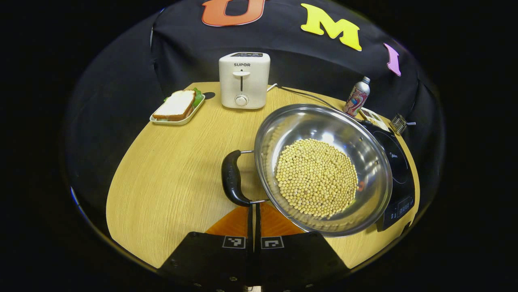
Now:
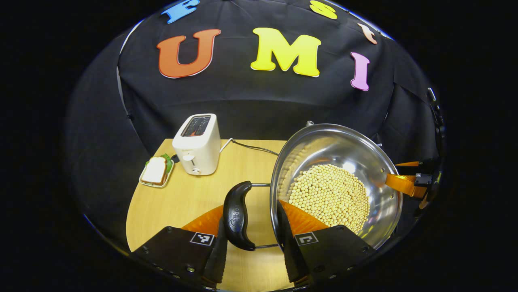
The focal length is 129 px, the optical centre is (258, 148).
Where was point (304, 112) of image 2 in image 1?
[348, 77]
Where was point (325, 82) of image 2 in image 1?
[366, 57]
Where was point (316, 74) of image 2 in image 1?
[359, 49]
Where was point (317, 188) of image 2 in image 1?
moved
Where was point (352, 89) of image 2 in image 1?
[388, 70]
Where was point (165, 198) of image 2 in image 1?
[178, 138]
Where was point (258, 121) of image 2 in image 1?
[303, 78]
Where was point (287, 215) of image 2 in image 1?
on the gripper
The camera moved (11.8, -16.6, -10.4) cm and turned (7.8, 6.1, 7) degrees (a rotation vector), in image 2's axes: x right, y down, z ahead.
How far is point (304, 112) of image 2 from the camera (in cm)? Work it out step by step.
Same point in image 1: (348, 77)
Lens distortion: too large to triangulate
Estimated depth ≈ 66.8 cm
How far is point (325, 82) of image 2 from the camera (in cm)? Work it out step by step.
Same point in image 1: (366, 57)
Lens distortion: too large to triangulate
Estimated depth ≈ 54.2 cm
